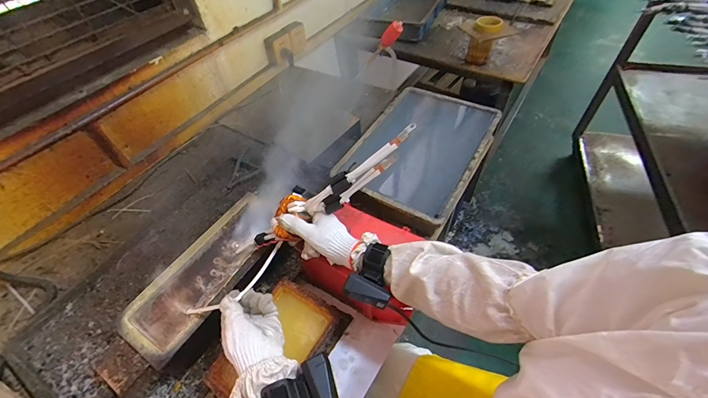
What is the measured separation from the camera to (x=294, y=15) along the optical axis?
1192 millimetres

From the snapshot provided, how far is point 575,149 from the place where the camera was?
2055mm

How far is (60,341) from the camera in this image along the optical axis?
24.37 inches

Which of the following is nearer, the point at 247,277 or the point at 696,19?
the point at 247,277

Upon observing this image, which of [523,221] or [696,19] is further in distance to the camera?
[523,221]

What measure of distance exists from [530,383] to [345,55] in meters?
1.587

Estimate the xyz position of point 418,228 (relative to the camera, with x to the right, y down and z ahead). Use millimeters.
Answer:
(150, 68, 745)

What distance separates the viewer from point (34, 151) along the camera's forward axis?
71.6 cm

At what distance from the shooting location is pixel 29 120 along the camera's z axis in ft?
2.292

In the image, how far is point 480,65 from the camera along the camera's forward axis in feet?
4.255

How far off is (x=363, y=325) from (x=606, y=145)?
7.197ft

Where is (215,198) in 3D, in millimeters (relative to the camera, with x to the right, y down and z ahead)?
(-360, -1, 827)

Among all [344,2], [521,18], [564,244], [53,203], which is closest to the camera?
[53,203]

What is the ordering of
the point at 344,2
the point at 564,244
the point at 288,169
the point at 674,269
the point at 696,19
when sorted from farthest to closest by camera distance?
the point at 564,244, the point at 344,2, the point at 696,19, the point at 288,169, the point at 674,269

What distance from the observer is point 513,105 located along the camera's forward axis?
2440 millimetres

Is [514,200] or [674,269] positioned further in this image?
[514,200]

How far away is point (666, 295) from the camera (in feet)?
0.752

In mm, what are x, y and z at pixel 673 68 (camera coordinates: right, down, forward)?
(1624, -663, 1616)

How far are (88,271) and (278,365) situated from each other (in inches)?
24.37

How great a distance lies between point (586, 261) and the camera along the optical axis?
298 mm

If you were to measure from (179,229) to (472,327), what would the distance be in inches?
27.23

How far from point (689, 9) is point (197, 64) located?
146.0 cm

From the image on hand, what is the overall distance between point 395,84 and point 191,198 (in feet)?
3.779
